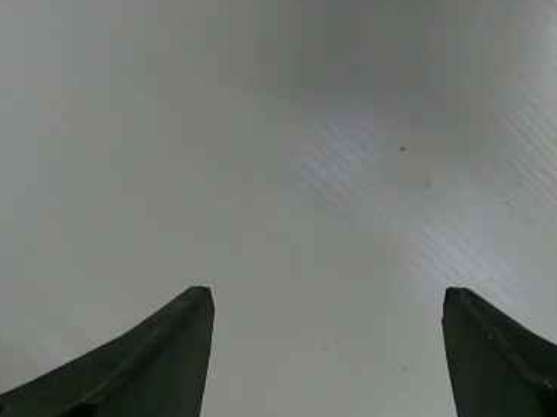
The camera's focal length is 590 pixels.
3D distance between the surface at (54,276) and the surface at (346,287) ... 168 mm
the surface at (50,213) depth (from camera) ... 319 mm
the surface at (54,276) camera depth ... 340 mm
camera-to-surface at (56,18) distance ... 265 mm
